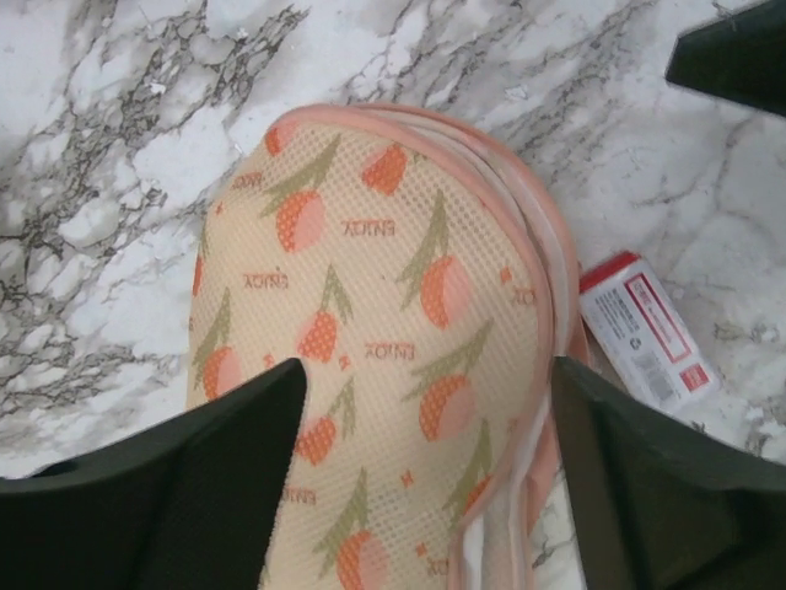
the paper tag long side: 7.2 cm.
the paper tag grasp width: 3.6 cm.
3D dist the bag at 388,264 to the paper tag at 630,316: 11.0 cm.
